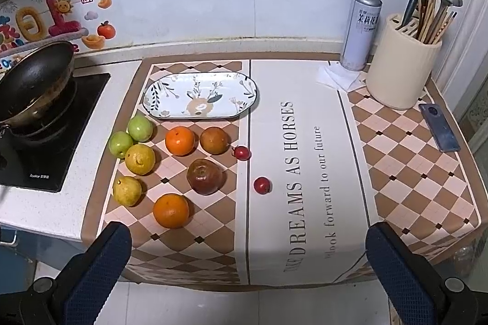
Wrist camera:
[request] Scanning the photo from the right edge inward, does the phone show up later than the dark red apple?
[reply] no
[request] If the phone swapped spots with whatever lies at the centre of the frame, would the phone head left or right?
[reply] left
